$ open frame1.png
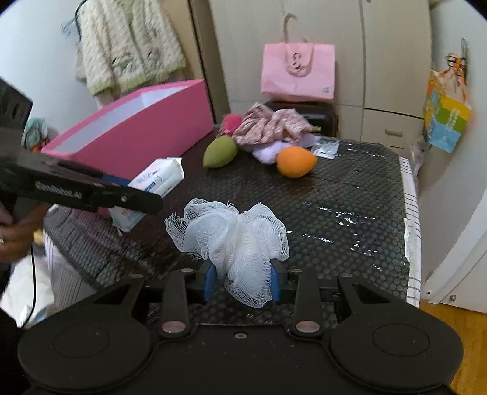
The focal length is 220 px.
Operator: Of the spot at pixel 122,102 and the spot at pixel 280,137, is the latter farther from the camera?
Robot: no
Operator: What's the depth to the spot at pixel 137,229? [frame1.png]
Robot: 0.257 m
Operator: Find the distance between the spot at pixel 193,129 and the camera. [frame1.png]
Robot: 0.392 m
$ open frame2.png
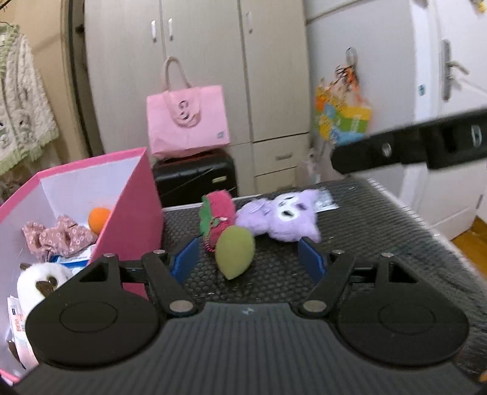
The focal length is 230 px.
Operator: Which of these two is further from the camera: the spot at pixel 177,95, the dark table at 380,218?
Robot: the spot at pixel 177,95
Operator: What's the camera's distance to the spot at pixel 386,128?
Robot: 0.660 m
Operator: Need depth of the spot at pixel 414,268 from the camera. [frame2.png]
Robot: 0.191 m
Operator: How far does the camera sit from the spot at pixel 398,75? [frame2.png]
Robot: 0.540 m
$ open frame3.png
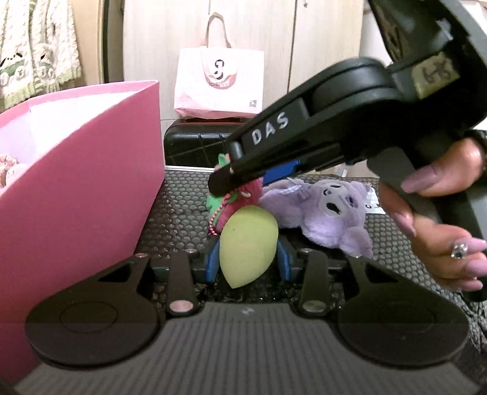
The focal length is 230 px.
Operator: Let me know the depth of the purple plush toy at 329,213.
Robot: 0.168 m
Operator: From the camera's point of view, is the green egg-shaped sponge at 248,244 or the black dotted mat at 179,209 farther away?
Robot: the black dotted mat
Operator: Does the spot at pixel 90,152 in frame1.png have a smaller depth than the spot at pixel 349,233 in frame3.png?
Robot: no
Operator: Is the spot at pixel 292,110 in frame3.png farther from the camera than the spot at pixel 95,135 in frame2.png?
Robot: no
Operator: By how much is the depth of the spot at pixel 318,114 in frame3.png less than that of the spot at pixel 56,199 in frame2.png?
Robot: 0.194 m
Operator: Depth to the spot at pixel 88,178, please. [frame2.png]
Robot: 0.268 m
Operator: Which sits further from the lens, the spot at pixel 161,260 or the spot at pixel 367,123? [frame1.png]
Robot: the spot at pixel 367,123
